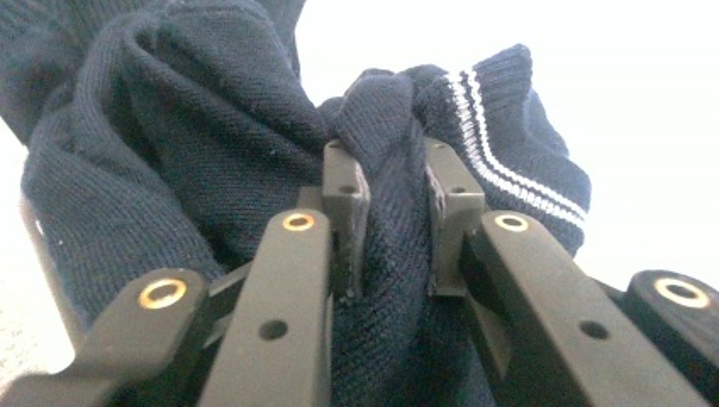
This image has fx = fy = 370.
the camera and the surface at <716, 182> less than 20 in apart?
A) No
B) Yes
B)
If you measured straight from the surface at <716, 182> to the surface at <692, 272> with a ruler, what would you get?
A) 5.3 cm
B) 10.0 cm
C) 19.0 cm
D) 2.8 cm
B)
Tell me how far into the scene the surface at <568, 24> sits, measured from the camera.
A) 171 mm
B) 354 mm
B)
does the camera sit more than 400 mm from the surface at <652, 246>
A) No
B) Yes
A)
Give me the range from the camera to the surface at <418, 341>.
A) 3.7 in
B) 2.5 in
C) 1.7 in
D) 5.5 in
A)
